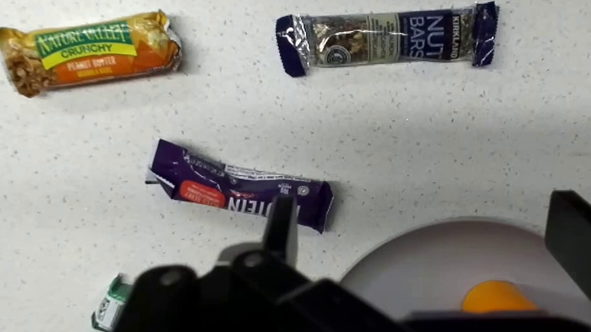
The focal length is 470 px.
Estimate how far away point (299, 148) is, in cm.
38.4
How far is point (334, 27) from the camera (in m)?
0.34
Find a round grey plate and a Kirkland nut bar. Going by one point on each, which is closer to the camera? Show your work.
Round grey plate: at (417, 274), depth ≈ 42.0 cm
Kirkland nut bar: at (445, 35), depth ≈ 34.1 cm
Depths: 34.1 < 42.0
Closer: Kirkland nut bar
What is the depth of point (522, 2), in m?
0.35
